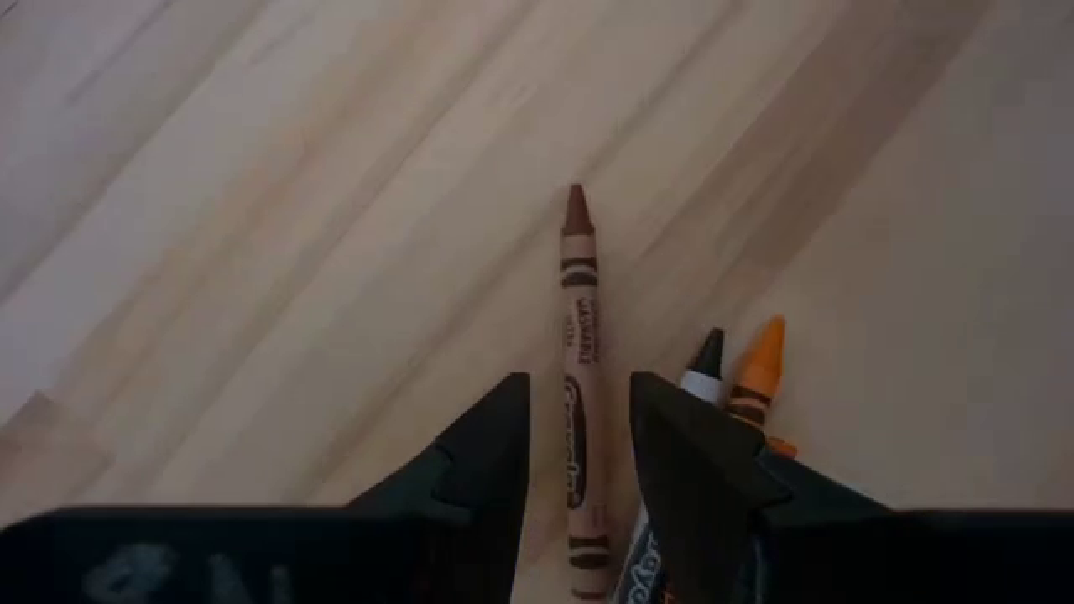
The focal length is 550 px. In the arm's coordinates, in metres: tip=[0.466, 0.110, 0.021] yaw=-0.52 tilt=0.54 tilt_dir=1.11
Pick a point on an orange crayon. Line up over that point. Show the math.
Orange crayon: at (759, 356)
Spot straight below the gripper: (588, 402)
Offset right in the picture ≈ 0.038 m
Offset up in the picture ≈ 0.010 m
Picture right, in the arm's axes = (cos(yaw), sin(yaw)) = (cos(-0.52), sin(-0.52)) = (0.868, -0.497)
Picture up, in the arm's axes = (-sin(yaw), cos(yaw)) = (0.497, 0.868)
Move = offset right × picture right + offset up × picture up = 0.038 × (0.868, -0.497) + 0.010 × (0.497, 0.868) = (0.038, -0.010) m
Target = tip + move = (0.466, 0.110) + (0.038, -0.010) = (0.504, 0.100) m
Distance to move = √(0.038² + (-0.010)²) = 0.039 m
Lined up before the move (within 0.02 m)? 0.039 ≥ 0.02, so no
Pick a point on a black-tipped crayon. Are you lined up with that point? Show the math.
Black-tipped crayon: at (703, 359)
Spot straight below the gripper: (588, 402)
Offset right in the picture ≈ 0.026 m
Offset up in the picture ≈ 0.009 m
Picture right, in the arm's axes = (cos(yaw), sin(yaw)) = (cos(-0.52), sin(-0.52)) = (0.868, -0.497)
Picture up, in the arm's axes = (-sin(yaw), cos(yaw)) = (0.497, 0.868)
Move = offset right × picture right + offset up × picture up = 0.026 × (0.868, -0.497) + 0.009 × (0.497, 0.868) = (0.027, -0.005) m
Target = tip + move = (0.466, 0.110) + (0.027, -0.005) = (0.493, 0.105) m
Distance to move = √(0.027² + (-0.005)²) = 0.027 m
Lined up (within 0.02 m)? 0.027 ≥ 0.02, so no
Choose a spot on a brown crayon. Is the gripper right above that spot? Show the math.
Brown crayon: at (579, 319)
Spot straight below the gripper: (588, 402)
Offset right in the picture ≈ -0.002 m
Offset up in the picture ≈ 0.019 m
Picture right, in the arm's axes = (cos(yaw), sin(yaw)) = (cos(-0.52), sin(-0.52)) = (0.868, -0.497)
Picture up, in the arm's axes = (-sin(yaw), cos(yaw)) = (0.497, 0.868)
Move = offset right × picture right + offset up × picture up = -0.002 × (0.868, -0.497) + 0.019 × (0.497, 0.868) = (0.008, 0.017) m
Target = tip + move = (0.466, 0.110) + (0.008, 0.017) = (0.474, 0.127) m
Distance to move = √(0.008² + 0.017²) = 0.019 m
Lined up (within 0.02 m)? 0.019 < 0.02, so yes
